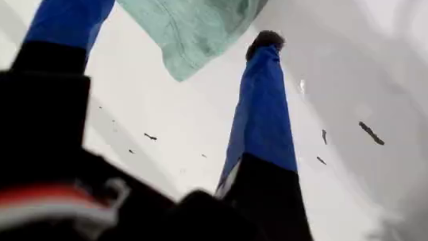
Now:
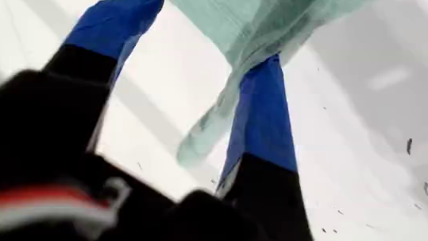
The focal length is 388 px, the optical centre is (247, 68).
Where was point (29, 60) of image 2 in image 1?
out of view
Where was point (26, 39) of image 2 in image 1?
out of view
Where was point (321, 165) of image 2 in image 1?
[221, 127]
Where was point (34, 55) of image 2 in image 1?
out of view
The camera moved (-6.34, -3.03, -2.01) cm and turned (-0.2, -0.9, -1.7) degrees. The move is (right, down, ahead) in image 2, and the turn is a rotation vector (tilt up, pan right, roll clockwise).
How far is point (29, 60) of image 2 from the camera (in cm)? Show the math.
In image 1: out of view, so can't triangulate
Depth by eye ≈ 35.9 cm
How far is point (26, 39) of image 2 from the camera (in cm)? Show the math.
In image 1: out of view, so can't triangulate
Depth by eye ≈ 34.4 cm
